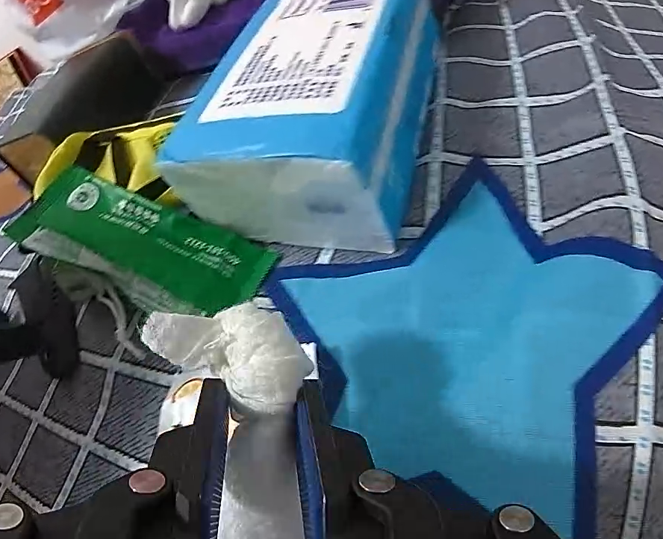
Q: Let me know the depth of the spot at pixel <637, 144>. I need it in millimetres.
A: That's 154 millimetres.
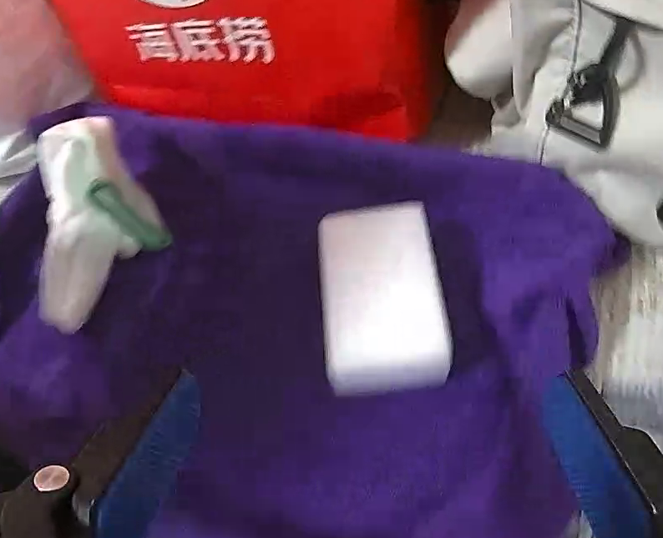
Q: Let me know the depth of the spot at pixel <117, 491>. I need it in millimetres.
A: That's 72 millimetres.
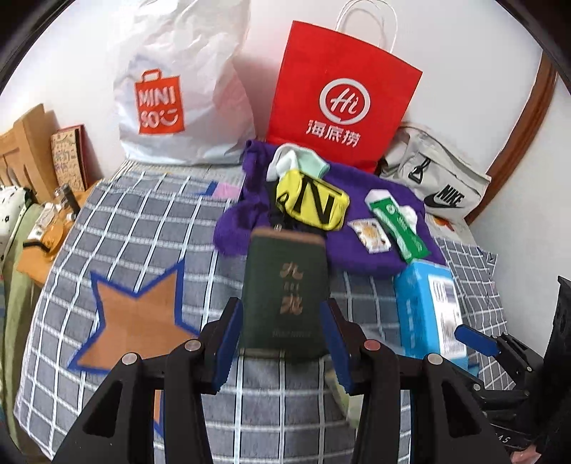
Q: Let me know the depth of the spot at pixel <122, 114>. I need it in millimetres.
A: That's 232 millimetres.
